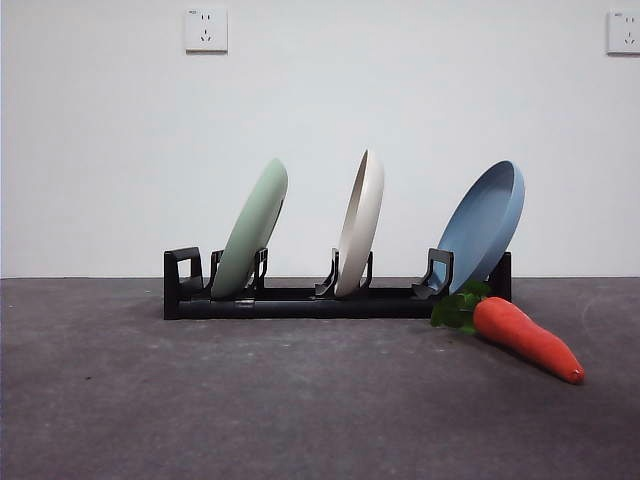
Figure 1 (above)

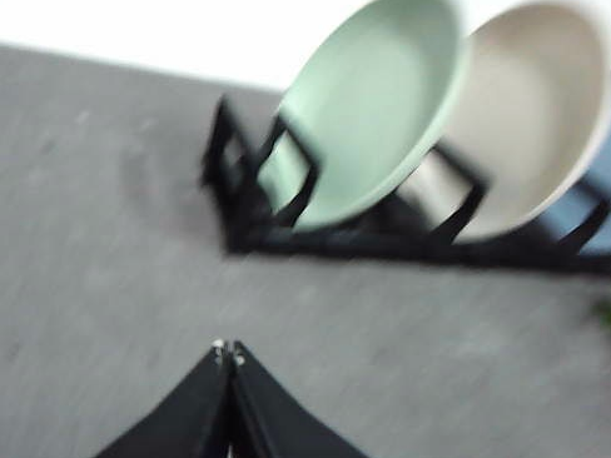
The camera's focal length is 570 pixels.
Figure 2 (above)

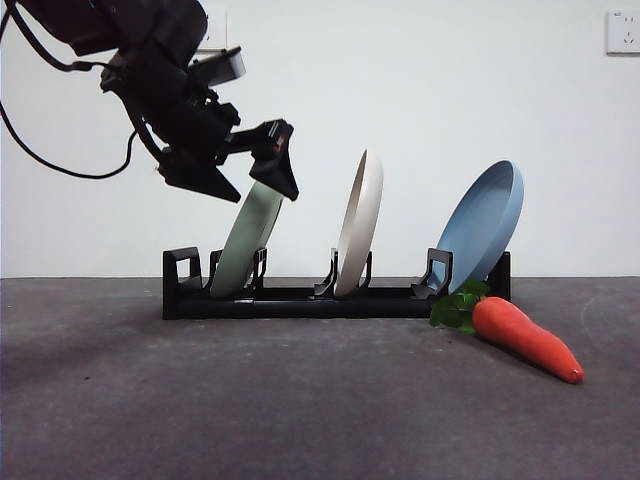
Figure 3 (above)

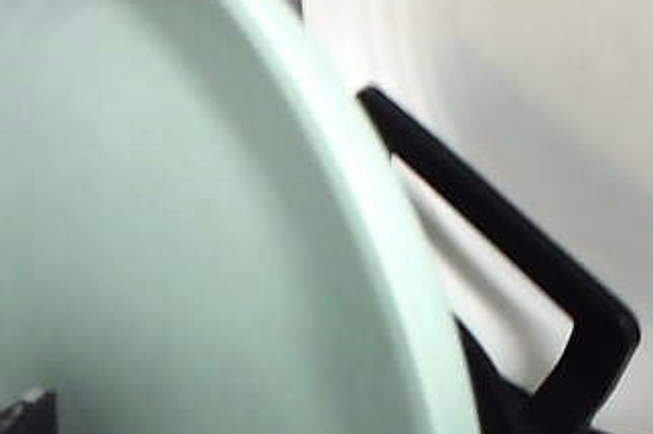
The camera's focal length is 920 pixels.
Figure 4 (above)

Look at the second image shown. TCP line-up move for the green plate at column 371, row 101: 115 millimetres to the right, 20 millimetres up.
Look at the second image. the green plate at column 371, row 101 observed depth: 459 millimetres.
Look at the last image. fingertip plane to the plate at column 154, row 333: 60 millimetres.
